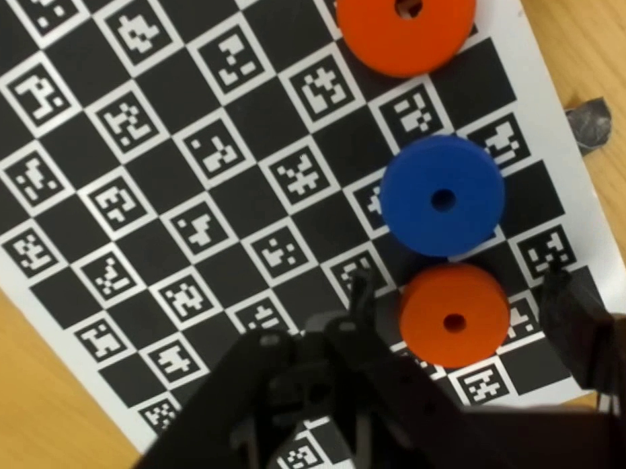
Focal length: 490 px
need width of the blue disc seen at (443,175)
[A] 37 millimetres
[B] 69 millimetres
[A]
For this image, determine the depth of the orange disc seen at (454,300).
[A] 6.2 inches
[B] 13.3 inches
[A]
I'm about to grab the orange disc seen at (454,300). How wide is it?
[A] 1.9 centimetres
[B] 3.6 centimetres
[B]
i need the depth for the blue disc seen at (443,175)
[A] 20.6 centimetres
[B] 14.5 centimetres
[B]
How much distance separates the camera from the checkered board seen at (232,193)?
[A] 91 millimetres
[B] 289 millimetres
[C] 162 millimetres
[C]
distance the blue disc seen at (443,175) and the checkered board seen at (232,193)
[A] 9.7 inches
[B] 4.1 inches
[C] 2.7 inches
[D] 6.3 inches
[C]
